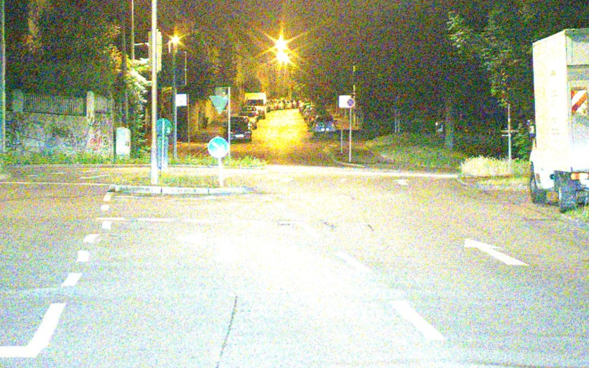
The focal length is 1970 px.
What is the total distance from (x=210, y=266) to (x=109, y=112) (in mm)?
53340

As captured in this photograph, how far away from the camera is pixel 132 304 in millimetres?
16282

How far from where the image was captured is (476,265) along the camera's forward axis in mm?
21394

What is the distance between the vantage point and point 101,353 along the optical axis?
42.7ft

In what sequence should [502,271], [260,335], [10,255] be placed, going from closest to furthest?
[260,335]
[502,271]
[10,255]

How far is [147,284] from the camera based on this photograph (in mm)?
18093

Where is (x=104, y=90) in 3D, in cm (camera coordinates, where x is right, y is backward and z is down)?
(-707, -7306, -347)

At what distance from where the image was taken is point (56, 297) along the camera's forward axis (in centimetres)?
1687

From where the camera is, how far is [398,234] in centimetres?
2687

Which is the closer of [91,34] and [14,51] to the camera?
[14,51]

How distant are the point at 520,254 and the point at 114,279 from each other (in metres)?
6.64

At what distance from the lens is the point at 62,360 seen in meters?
12.6

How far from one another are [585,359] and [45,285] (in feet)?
21.2

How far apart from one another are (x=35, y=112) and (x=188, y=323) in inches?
2195

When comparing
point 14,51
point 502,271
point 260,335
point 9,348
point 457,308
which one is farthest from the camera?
point 14,51

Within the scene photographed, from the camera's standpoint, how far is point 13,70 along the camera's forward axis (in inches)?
2701

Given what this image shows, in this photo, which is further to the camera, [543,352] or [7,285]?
[7,285]

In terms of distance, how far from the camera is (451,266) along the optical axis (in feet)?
69.0

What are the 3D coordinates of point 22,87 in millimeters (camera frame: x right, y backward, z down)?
(-9526, -68845, -3338)

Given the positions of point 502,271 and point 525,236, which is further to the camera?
point 525,236

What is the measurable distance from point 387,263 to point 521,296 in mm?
3814

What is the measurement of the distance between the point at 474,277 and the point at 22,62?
50.9 m

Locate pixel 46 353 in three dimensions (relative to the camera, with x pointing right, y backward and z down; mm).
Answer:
(-1617, -12841, 1099)
